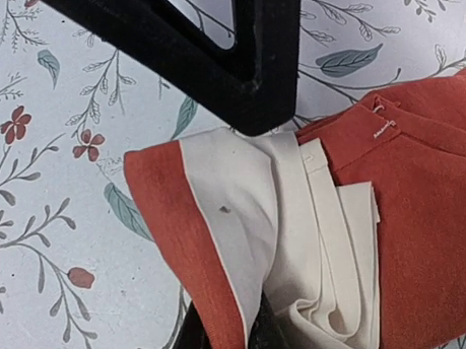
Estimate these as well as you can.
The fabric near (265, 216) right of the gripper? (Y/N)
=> Y
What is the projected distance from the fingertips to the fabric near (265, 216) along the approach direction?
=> approx. 1.3 cm
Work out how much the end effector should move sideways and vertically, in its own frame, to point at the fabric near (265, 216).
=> right: 1.0 cm / up: 2.3 cm
